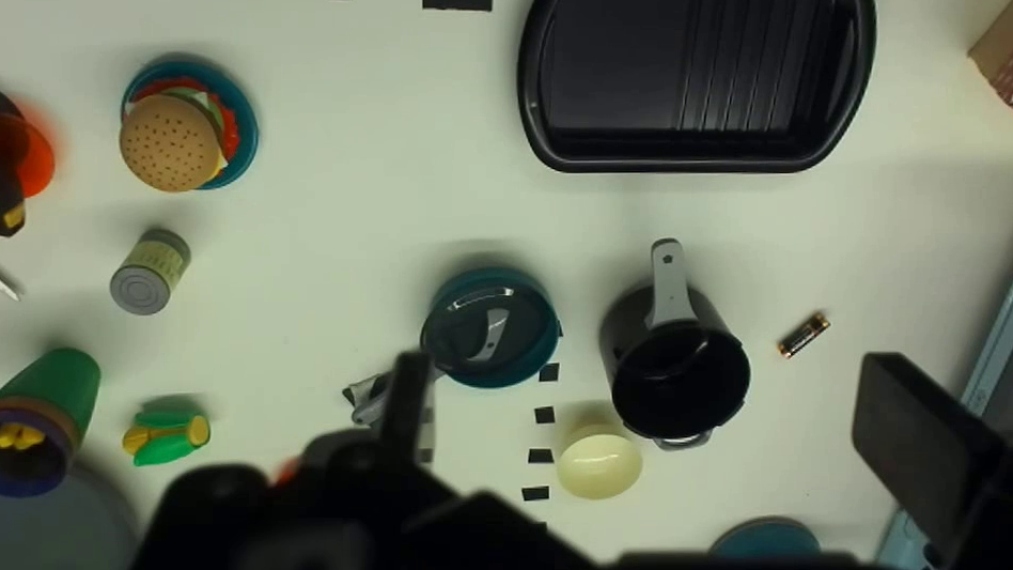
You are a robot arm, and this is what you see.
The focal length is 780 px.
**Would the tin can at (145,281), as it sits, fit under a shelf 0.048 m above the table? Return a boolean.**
False

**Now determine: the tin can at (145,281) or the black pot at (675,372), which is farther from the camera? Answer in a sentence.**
I'd go with the black pot.

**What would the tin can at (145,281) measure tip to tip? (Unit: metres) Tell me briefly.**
Probably 0.072 m.

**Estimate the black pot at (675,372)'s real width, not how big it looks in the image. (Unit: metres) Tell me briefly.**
Around 0.105 m, I'd say.

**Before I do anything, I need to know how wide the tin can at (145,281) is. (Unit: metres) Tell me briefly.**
0.041 m or so.

